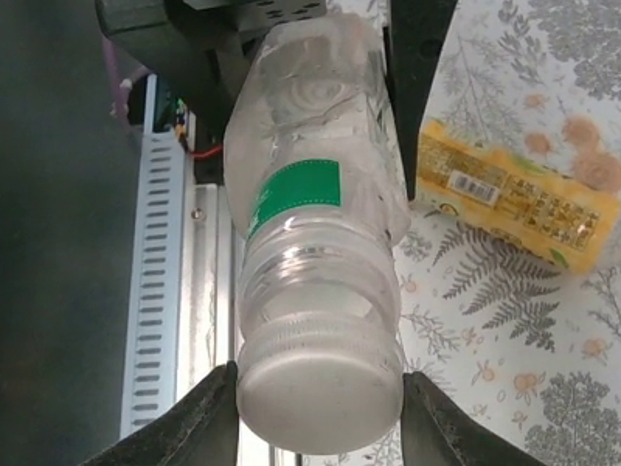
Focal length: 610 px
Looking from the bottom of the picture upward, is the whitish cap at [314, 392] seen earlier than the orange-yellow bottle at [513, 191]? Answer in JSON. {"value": "yes"}
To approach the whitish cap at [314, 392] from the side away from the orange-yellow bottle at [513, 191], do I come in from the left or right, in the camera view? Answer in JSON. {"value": "left"}
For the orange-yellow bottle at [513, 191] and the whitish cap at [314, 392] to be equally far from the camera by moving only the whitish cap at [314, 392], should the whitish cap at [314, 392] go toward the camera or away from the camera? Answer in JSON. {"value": "away from the camera"}
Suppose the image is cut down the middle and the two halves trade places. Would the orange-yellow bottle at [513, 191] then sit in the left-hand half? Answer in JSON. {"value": "yes"}
